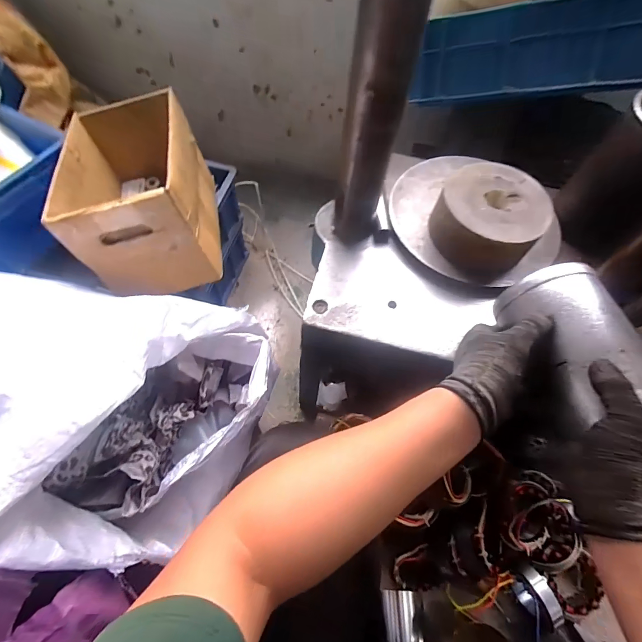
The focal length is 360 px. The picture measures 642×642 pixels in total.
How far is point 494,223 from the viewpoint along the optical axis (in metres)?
0.47

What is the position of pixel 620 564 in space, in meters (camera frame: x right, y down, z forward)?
(0.243, 0.198, 0.296)

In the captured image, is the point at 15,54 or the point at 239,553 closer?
the point at 239,553

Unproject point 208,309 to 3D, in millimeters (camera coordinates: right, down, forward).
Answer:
(-180, -18, 584)

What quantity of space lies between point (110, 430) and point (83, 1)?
43.53 inches

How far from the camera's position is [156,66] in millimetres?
1015

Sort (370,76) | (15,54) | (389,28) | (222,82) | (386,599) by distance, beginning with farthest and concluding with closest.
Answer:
(222,82) → (15,54) → (386,599) → (370,76) → (389,28)

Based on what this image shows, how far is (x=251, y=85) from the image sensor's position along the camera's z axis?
3.322 ft

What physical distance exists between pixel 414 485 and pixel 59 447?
13.70 inches

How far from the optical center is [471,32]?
0.57 m

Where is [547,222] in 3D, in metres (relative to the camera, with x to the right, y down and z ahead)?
(0.296, -0.130, 0.478)

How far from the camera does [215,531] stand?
29.2 cm

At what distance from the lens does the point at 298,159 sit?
1.15 metres

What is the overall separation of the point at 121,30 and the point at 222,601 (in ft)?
4.17

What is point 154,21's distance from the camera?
926 millimetres

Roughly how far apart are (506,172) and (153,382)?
63.6 cm

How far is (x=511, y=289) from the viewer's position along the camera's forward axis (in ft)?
1.43

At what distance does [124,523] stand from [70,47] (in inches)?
49.76

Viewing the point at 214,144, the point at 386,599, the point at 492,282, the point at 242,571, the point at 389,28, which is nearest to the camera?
the point at 242,571

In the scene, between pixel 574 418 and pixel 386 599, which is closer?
pixel 574 418

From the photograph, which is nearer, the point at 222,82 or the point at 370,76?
the point at 370,76

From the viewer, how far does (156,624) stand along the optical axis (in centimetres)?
22.1

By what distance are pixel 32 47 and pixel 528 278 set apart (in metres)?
1.14
